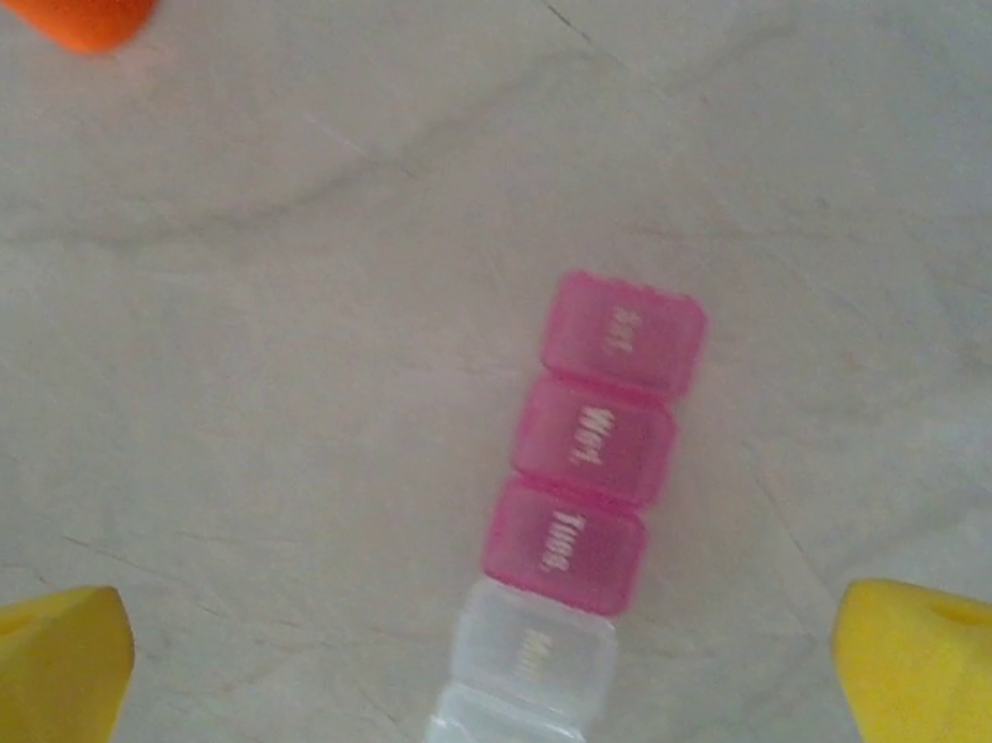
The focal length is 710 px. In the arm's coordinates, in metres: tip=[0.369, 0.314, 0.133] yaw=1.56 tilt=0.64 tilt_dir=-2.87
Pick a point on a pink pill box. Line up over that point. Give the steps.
Pink pill box: at (624, 335)
Going straight down, the gripper lands at: (549, 544)
Error right in the picture ≈ 0.021 m
Error up in the picture ≈ 0.053 m
Picture right, in the arm's axes = (cos(yaw), sin(yaw)) = (cos(1.56), sin(1.56)) = (0.011, 1.000)
Picture up, in the arm's axes = (-sin(yaw), cos(yaw)) = (-1.000, 0.011)
Move = error right × picture right + error up × picture up = 0.021 × (0.011, 1.000) + 0.053 × (-1.000, 0.011) = (-0.053, 0.022) m
New position = tip + move = (0.369, 0.314) + (-0.053, 0.022) = (0.316, 0.336) m
Distance to move = √((-0.053)² + 0.022²) = 0.057 m
Lined up already (within 0.02 m)? 0.057 ≥ 0.02, so no
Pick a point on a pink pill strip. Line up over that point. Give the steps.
Pink pill strip: at (536, 641)
Going straight down, the gripper lands at: (549, 544)
Error right in the picture ≈ -0.004 m
Error up in the picture ≈ -0.025 m
Picture right, in the arm's axes = (cos(yaw), sin(yaw)) = (cos(1.56), sin(1.56)) = (0.011, 1.000)
Picture up, in the arm's axes = (-sin(yaw), cos(yaw)) = (-1.000, 0.011)
Move = error right × picture right + error up × picture up = -0.004 × (0.011, 1.000) + (-0.025) × (-1.000, 0.011) = (0.025, -0.004) m
New position = tip + move = (0.369, 0.314) + (0.025, -0.004) = (0.394, 0.310) m
Distance to move = √(0.025² + (-0.004)²) = 0.025 m
Lined up already (within 0.02 m)? 0.025 ≥ 0.02, so no
